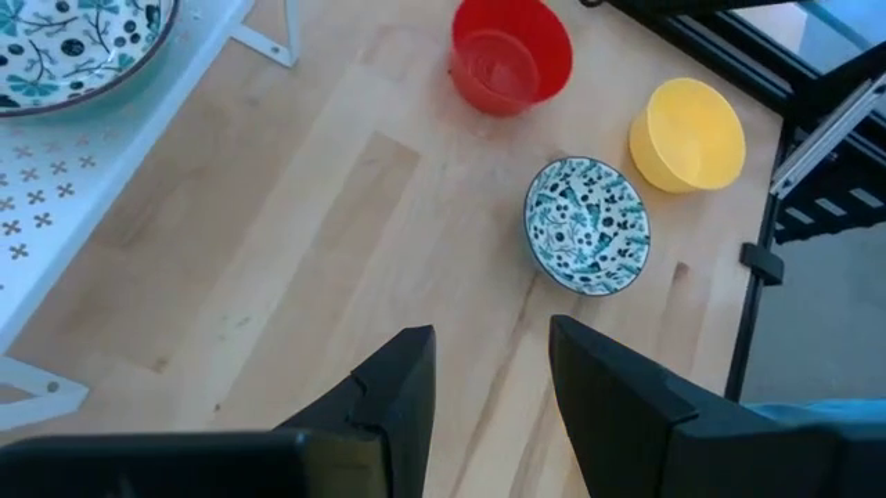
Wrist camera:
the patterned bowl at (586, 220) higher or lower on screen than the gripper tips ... higher
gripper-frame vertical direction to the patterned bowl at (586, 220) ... down
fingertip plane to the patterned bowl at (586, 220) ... 31.0 cm
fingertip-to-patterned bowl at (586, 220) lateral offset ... right 12.0 cm
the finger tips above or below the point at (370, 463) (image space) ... above
